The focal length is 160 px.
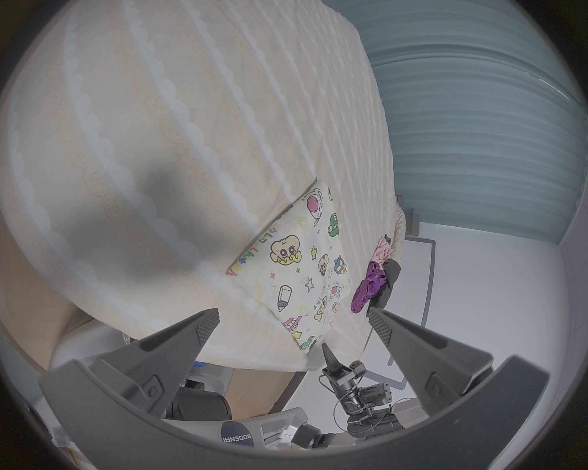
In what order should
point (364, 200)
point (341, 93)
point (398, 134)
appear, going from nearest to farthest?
point (341, 93)
point (364, 200)
point (398, 134)

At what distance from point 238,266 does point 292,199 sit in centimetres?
12.8

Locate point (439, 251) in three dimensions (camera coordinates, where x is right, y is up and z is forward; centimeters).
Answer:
(155.0, -17.3, 131.1)

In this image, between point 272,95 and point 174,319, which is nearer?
point 174,319

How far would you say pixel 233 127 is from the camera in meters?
0.15

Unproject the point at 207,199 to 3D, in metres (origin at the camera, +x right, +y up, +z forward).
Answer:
(-0.086, 0.036, 0.146)

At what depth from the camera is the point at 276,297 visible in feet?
0.63

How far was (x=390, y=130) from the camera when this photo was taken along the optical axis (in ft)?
3.62

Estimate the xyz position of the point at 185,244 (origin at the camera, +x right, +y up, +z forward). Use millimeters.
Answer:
(-103, -9, 133)

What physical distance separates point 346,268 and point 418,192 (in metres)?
1.73

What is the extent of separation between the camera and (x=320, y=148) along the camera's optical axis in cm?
28.6

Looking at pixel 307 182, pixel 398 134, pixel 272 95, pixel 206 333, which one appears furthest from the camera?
pixel 398 134

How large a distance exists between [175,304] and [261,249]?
110mm

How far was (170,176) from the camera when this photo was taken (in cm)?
11.5

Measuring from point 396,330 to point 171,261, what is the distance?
0.18 metres

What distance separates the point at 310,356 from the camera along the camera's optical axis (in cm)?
37.4

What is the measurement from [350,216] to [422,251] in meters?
1.56

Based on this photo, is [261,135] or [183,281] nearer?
[183,281]

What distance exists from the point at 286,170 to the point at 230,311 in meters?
0.21

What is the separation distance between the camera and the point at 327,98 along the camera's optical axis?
288 mm

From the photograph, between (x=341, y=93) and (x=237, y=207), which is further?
(x=341, y=93)

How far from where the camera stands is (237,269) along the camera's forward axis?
169 mm

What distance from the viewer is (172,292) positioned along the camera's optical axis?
12.6 cm
